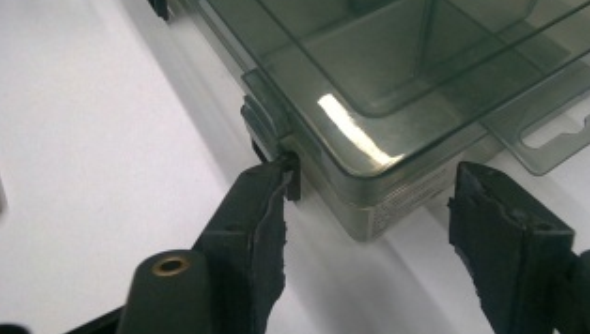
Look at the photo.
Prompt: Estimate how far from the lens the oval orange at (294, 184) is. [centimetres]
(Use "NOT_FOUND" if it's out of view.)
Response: NOT_FOUND

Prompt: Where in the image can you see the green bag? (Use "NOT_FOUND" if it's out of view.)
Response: NOT_FOUND

